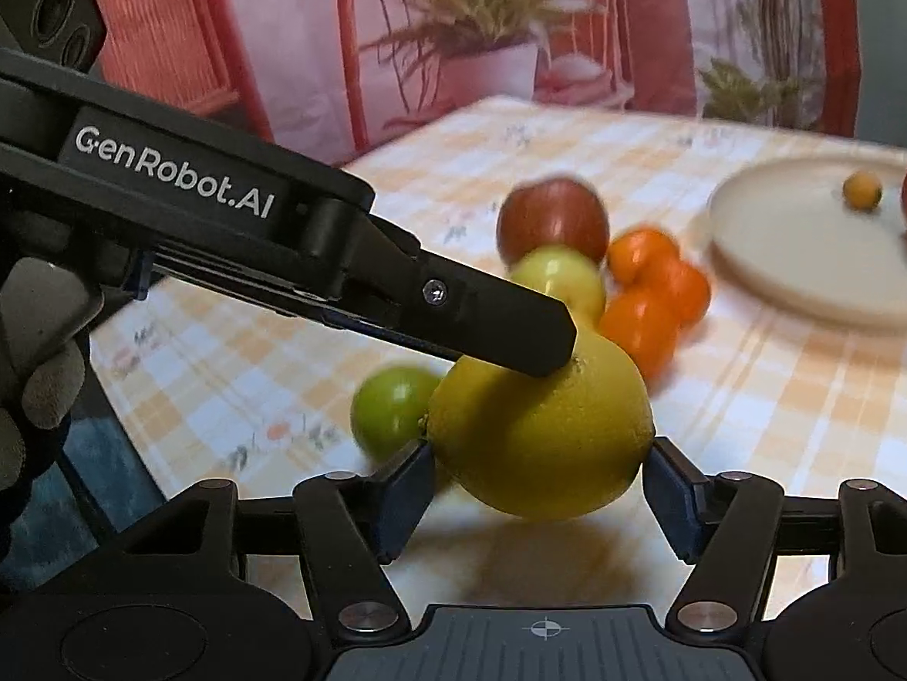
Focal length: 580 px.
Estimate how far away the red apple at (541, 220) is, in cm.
31.6
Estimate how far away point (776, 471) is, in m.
0.201
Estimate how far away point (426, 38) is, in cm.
70.9
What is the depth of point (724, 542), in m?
0.074
